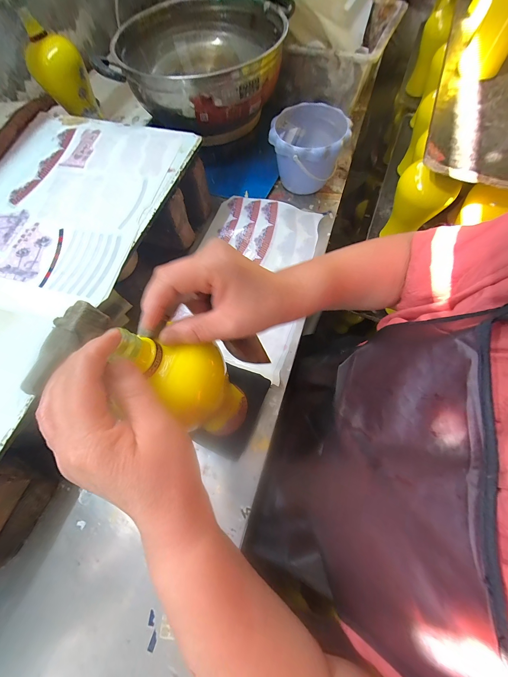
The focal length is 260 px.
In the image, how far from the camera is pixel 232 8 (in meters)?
0.572

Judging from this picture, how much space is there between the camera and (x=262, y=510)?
37.9 cm

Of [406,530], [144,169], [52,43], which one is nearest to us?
[406,530]

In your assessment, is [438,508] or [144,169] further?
[144,169]

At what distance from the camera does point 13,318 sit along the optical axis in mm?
354

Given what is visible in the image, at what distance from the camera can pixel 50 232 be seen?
0.406 metres

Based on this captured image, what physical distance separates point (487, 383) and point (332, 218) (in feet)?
1.608

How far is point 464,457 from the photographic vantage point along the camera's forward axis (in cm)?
16.9

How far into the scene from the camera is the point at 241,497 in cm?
37.0

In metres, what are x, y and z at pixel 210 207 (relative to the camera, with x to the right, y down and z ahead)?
(-0.098, -0.292, 0.569)

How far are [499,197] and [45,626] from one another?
3.081 ft

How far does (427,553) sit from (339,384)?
0.159 m

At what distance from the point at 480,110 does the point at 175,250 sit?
607mm

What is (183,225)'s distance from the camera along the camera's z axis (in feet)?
1.610

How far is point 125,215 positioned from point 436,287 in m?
0.439

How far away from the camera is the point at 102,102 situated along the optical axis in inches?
29.34

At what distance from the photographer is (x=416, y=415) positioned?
204 mm

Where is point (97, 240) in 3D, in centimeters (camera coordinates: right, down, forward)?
(-24.0, -15.1, 39.2)

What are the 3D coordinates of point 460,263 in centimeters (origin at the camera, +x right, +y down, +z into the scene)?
(19.4, -7.0, 24.0)

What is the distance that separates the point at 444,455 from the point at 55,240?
1.800 feet

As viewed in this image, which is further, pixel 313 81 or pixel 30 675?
pixel 313 81

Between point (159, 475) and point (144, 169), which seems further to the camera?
point (144, 169)

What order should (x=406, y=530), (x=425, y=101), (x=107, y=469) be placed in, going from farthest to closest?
(x=425, y=101), (x=406, y=530), (x=107, y=469)
